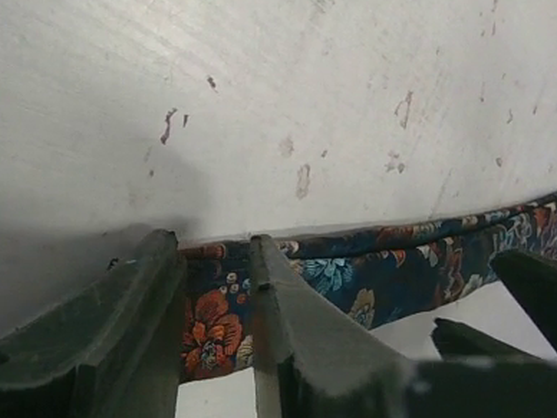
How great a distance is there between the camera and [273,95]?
17.2 centimetres

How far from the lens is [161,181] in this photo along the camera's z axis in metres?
0.150

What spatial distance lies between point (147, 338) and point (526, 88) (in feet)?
0.931

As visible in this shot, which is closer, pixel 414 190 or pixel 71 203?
pixel 71 203

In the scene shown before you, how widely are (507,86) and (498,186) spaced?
0.062m

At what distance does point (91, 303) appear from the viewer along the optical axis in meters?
0.096

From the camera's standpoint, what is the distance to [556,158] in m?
0.419

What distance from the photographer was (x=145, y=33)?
131mm

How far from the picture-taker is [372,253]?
0.775 feet

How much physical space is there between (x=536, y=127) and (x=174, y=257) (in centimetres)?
28.4

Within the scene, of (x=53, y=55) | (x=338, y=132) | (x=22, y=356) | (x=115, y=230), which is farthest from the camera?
(x=338, y=132)

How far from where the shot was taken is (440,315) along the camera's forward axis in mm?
338

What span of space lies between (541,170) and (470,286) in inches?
4.93

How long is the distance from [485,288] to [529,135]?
94 millimetres

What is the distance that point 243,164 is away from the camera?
0.565 ft

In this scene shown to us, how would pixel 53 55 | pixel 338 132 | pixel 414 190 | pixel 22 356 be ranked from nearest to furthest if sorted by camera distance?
1. pixel 22 356
2. pixel 53 55
3. pixel 338 132
4. pixel 414 190

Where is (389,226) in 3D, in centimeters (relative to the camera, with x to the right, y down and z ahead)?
(4.4, 0.7, 25.5)

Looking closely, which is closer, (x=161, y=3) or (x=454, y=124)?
(x=161, y=3)

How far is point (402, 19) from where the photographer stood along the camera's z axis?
21.1 cm

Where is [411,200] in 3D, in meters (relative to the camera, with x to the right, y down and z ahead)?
(0.055, -0.004, 0.266)

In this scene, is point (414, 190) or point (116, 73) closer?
point (116, 73)

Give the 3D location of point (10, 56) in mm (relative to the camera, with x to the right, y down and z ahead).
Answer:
(-49, -28, 109)

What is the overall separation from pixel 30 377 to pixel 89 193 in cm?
7.6
